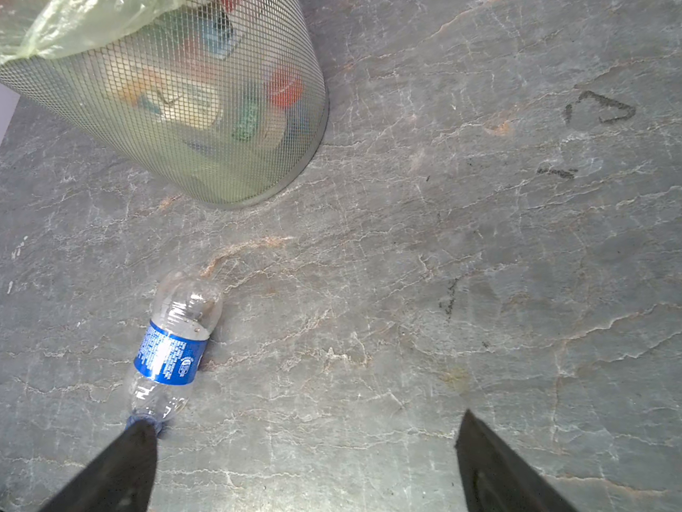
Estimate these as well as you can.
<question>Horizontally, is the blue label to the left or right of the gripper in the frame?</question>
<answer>Left.</answer>
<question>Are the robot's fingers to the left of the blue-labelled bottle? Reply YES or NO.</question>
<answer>NO.</answer>
